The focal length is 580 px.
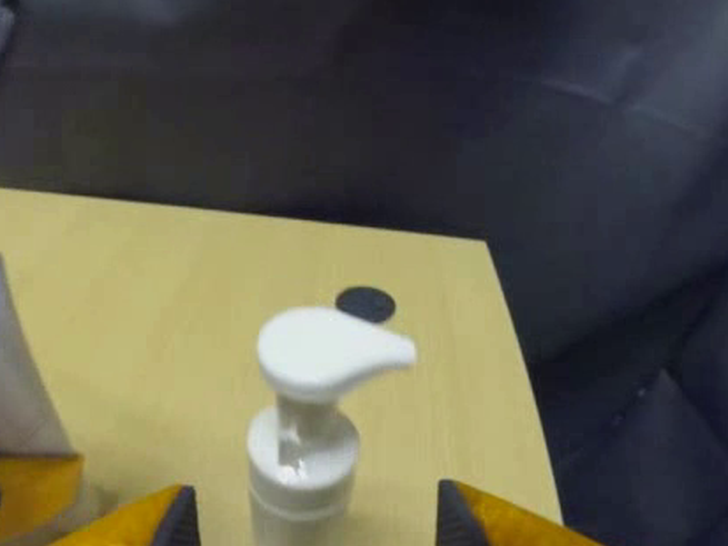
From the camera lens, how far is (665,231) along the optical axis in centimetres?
64.4

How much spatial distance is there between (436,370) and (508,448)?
0.094 metres

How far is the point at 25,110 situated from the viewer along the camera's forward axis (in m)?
0.594

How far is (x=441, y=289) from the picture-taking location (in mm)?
541

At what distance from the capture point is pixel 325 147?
60.8cm

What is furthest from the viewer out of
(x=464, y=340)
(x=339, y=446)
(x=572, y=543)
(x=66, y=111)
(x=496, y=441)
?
(x=66, y=111)

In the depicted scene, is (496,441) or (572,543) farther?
(496,441)

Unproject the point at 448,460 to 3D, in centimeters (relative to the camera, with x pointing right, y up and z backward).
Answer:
(6.0, -14.3, -37.4)

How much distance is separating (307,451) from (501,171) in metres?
0.492

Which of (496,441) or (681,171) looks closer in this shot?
(496,441)

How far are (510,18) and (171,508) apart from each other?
557 mm

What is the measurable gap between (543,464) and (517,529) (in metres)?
0.290

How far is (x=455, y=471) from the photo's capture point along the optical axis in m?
0.366

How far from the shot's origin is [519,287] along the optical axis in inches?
27.59

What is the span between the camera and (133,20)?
0.527 metres

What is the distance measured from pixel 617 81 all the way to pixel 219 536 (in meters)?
0.593

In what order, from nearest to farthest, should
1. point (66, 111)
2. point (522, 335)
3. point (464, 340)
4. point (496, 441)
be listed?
point (496, 441) → point (464, 340) → point (66, 111) → point (522, 335)

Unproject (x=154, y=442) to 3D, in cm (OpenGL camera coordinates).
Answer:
(-13.9, -13.0, -35.6)

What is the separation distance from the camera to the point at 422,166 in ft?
2.018

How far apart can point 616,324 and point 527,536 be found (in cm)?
68.5

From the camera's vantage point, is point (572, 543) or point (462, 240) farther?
point (462, 240)

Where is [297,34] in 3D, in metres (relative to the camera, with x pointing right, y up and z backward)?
(-0.061, 0.272, -0.532)

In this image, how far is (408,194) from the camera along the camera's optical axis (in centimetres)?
63.6
